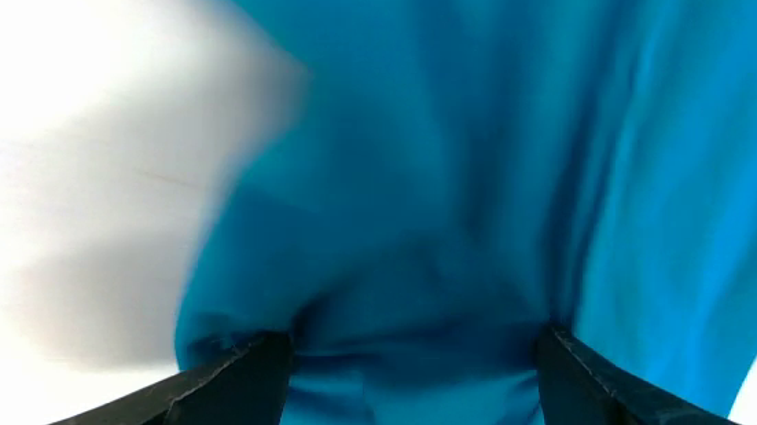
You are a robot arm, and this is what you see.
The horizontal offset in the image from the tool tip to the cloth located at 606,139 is 5 centimeters right.
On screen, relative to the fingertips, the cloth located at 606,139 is higher.
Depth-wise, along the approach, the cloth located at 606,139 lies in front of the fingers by 2 centimeters.
